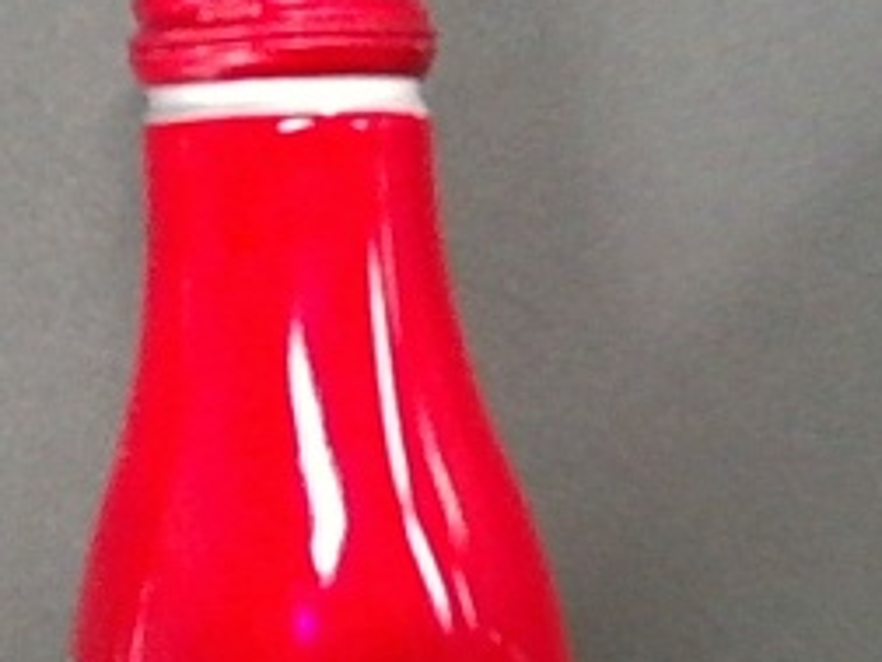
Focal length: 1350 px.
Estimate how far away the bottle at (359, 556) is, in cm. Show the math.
True span ≈ 4.0 cm
Endpoints: (89, 556), (540, 556)
Span in pixels = 540 - 89 = 451 px
Depth = focal length * true span / span in pixels = 1350 * 4.0 / 451 = 12.0 cm
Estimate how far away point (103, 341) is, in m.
0.156
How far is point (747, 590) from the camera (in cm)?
16.8
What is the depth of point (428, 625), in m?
0.112
